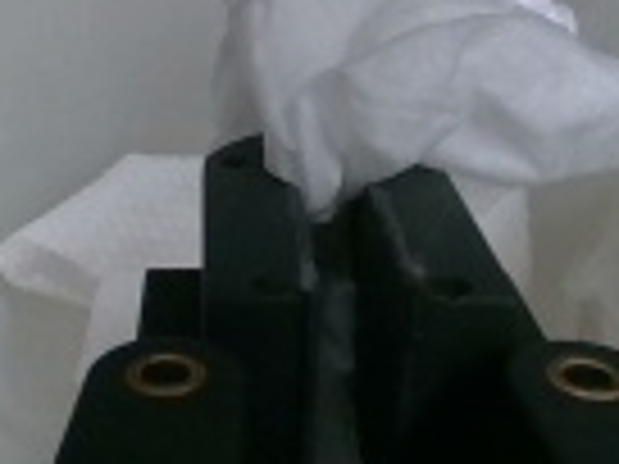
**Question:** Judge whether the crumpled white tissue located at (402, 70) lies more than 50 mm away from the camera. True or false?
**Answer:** true

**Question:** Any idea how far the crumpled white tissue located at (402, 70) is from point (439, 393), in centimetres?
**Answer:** I'd say 3.7 cm.

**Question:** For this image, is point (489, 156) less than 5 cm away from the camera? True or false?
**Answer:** false

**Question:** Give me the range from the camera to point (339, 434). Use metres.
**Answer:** 0.098 m.

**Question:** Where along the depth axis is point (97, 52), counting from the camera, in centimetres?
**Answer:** Maybe 22.4 cm.

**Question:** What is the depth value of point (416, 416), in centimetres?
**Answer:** Estimated at 8.2 cm.

